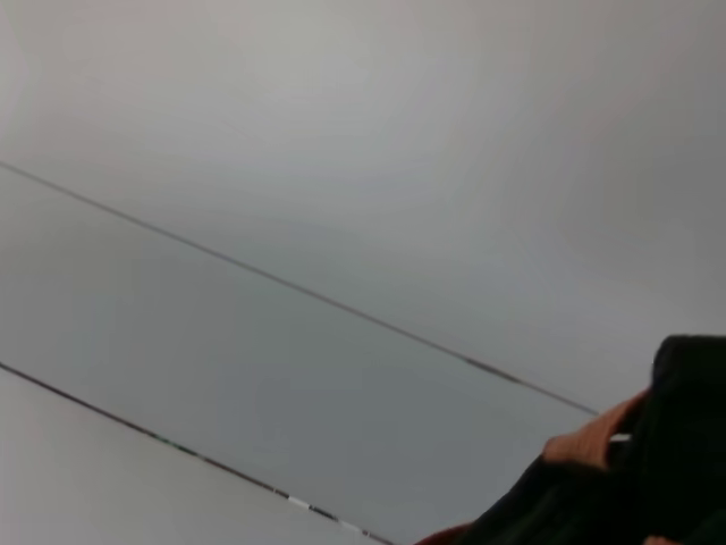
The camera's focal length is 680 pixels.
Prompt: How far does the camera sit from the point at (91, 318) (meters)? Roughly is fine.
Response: Roughly 0.77 meters from the viewpoint.

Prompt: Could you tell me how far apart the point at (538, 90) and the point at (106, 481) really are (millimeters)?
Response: Just about 741 millimeters.

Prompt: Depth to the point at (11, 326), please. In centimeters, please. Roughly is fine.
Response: The point at (11, 326) sits about 85 centimeters away.

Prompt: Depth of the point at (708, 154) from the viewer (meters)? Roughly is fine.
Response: Roughly 0.39 meters.

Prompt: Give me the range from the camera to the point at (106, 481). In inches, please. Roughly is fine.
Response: Maybe 35 inches.

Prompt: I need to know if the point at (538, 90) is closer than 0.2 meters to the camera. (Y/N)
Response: N

